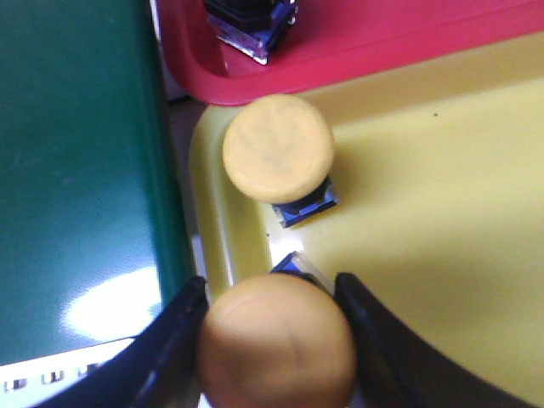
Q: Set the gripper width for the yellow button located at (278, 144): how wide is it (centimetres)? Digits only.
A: 3.8
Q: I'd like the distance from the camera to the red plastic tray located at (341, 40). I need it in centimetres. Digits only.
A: 22.3
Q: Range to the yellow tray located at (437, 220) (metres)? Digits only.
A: 0.201
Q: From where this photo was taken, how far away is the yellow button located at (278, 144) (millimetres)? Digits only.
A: 142
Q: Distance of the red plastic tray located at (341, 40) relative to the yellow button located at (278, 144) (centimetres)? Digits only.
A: 10.9
